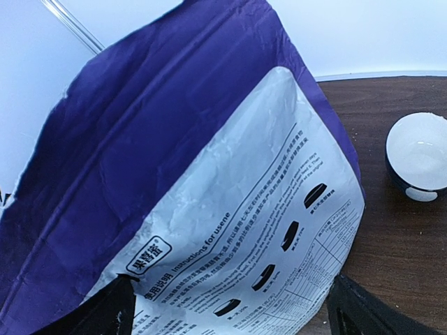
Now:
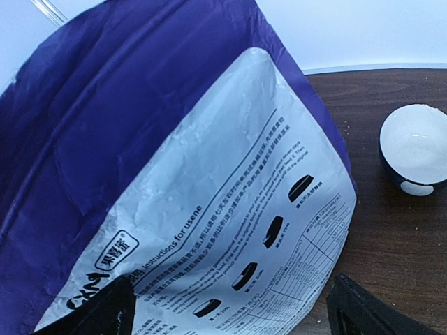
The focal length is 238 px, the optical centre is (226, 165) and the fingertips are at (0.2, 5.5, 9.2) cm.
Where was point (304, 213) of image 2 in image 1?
[317, 218]
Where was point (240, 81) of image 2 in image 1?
[267, 98]
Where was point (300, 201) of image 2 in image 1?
[314, 207]
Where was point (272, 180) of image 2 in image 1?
[290, 188]
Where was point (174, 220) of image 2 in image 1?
[205, 226]
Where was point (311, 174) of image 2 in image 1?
[325, 183]
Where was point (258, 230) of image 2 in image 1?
[277, 234]
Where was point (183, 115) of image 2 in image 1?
[216, 130]
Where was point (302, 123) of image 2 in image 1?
[319, 136]
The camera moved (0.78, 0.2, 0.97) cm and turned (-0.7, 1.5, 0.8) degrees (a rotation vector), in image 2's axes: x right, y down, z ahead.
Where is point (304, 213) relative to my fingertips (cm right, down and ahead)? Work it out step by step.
In image 1: (317, 218)
Lens distortion: small
Corrected for the turn = (317, 218) rotated by (0.7, -1.5, -0.8) degrees = (310, 213)
Disparity in x = 310 - 304 = 6 px, too small to triangulate
Depth by eye ~ 12.4 cm
Right of the camera ~ 4.3 cm
Down from the camera ~ 2.6 cm
Offset = (right, down, depth) - fingertips = (4.3, 2.6, 12.4) - (0.2, 5.5, 9.2) = (4.1, -2.9, 3.2) cm
Between the fingers? no
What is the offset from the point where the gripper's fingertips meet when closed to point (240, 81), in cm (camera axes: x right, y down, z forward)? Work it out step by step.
In image 1: (267, 98)
Lens distortion: small
Corrected for the turn = (267, 98) rotated by (0.7, -1.5, -0.8) degrees = (260, 95)
Disparity in x = 260 - 240 = 20 px
Pixels from centre = 260 - 226 = 34 px
Depth = (focal length * move right - pixels from centre * move ahead) / disparity = (238 * 0.78 - 34 * 0.97) / 20 = (185.64 - 32.98) / 20 = 152.66 / 20 = 7.6 cm
Right of the camera ~ 0.5 cm
Down from the camera ~ -2.9 cm
Offset = (right, down, depth) - fingertips = (0.5, -2.9, 7.6) - (0.2, 5.5, 9.2) = (0.3, -8.4, -1.6) cm
Between the fingers? no
